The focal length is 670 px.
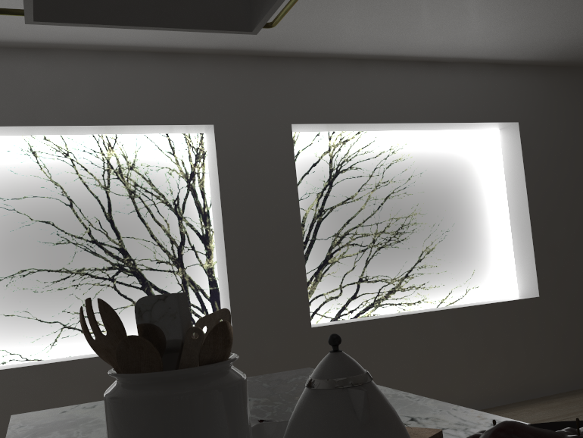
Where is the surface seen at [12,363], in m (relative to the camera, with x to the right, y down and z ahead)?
(-1.58, 0.82, 3.87)

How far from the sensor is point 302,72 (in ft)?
13.9

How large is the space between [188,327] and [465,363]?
3944 mm

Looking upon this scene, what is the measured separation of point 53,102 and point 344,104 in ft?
5.73

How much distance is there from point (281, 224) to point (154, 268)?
843mm

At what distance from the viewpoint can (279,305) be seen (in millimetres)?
4021

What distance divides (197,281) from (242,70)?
134 cm

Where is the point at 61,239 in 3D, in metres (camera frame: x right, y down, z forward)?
(-1.36, 0.12, 4.03)

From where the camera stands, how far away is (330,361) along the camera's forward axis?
2.29 feet

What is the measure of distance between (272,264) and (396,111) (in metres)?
1.34

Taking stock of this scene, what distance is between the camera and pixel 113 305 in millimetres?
4089

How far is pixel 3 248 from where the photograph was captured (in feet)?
12.9

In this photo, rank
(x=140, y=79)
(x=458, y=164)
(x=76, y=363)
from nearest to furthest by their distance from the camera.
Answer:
(x=76, y=363), (x=140, y=79), (x=458, y=164)

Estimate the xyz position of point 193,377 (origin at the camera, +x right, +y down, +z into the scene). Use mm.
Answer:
(-113, 183, 775)

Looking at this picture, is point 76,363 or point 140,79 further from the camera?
point 140,79

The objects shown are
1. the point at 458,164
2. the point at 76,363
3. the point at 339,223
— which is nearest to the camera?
the point at 76,363

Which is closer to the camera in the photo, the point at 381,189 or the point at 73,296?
the point at 73,296

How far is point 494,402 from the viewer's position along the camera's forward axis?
4470 mm

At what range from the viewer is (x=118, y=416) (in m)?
0.77

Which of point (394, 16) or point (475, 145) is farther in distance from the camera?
point (475, 145)

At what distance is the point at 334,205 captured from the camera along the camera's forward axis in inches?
184

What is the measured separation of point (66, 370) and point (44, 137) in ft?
4.58

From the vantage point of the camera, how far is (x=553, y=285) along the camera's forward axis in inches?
187
